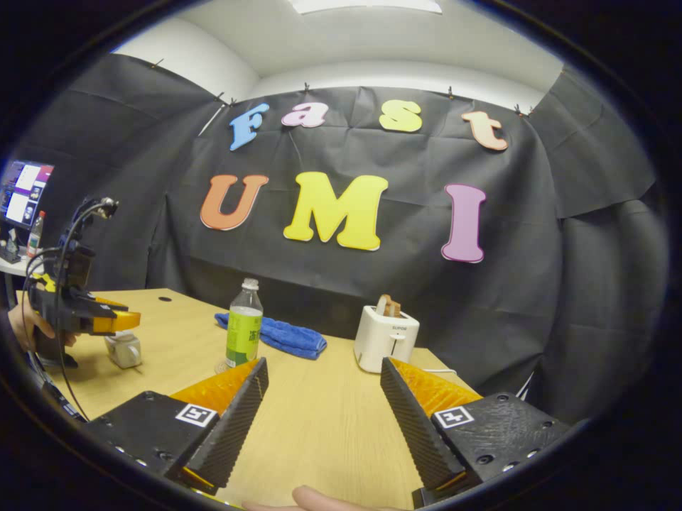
Q: Say the depth of pixel 469,130. In cm, please.
A: Looks like 73.6cm.
Q: How far into the scene is pixel 256,270, counting from the camera, in cm?
A: The depth is 78.8cm.
Q: distance from camera to pixel 233,309, in cm?
A: The camera is 34.4cm from pixel 233,309.
Q: Tell me the distance between the camera and pixel 462,336. In cm, please.
A: That's 65.0cm.
Q: I want to know how far pixel 379,429 is from pixel 233,309. In cm, please.
A: roughly 33.7cm
